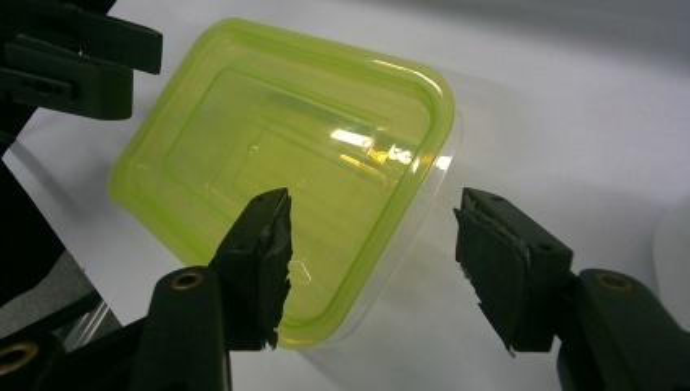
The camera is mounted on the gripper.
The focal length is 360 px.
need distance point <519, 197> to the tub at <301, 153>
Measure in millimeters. About 108 mm apart.
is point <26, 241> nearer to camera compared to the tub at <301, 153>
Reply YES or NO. NO
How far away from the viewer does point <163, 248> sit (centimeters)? 22.2 cm from the camera.
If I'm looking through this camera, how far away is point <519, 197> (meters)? About 0.148 m.
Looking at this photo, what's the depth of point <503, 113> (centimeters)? 16.1 cm or so.
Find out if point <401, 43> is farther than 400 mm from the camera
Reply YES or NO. NO
